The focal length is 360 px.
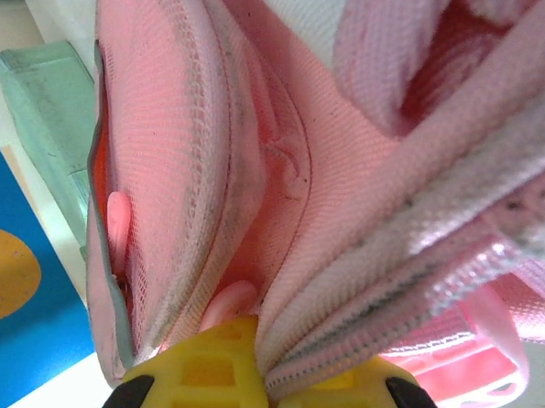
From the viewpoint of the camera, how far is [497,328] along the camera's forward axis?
0.085 metres

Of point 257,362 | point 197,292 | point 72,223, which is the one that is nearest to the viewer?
point 257,362

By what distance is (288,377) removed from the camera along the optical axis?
2.39 inches

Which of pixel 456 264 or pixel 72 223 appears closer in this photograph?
pixel 456 264

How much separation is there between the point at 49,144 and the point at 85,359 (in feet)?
1.455

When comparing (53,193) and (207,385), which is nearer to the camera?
(207,385)

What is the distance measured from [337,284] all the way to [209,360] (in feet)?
0.108

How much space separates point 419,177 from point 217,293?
0.064 m

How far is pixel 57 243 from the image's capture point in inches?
25.28

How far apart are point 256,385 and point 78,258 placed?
0.705 meters

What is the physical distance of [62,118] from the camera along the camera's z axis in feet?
1.449

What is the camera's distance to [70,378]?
651 millimetres

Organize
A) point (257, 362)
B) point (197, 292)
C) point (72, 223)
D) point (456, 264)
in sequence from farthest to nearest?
point (72, 223) → point (197, 292) → point (257, 362) → point (456, 264)

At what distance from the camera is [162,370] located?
0.065 metres

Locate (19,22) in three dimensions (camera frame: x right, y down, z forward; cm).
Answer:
(-43.5, -31.3, 60.6)

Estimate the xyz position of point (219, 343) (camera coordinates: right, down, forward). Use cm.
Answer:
(-1.1, 2.9, 7.4)

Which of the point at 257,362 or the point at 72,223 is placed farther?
the point at 72,223

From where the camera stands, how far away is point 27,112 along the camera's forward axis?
44.4 cm

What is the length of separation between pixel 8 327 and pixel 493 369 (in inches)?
28.84

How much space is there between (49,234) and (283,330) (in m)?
0.703

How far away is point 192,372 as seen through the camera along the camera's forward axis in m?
0.067

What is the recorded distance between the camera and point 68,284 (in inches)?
25.65

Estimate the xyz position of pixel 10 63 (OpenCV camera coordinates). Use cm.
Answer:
(-32.7, -17.6, 44.0)
